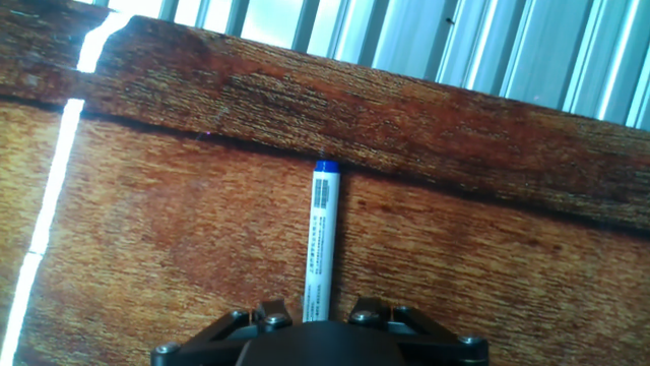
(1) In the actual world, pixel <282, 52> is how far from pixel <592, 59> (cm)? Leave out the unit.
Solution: 18.1
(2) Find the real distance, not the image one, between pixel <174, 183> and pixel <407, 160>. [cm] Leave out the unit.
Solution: 14.0
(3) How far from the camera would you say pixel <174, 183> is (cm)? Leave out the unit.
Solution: 27.3
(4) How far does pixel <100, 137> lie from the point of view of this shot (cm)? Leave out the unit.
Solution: 27.2
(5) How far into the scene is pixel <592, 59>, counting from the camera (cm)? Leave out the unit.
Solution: 26.9
